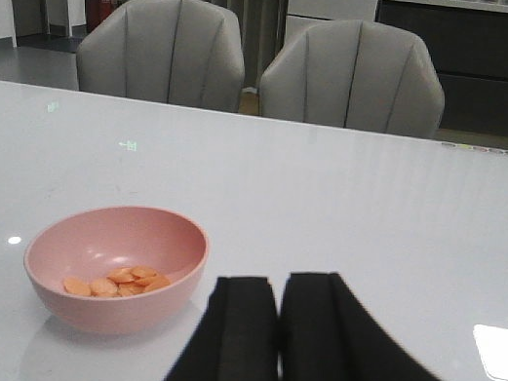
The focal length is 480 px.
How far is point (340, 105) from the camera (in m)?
1.335
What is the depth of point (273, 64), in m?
1.267
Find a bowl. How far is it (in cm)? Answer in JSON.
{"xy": [96, 242], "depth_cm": 42.1}
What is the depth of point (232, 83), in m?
1.287
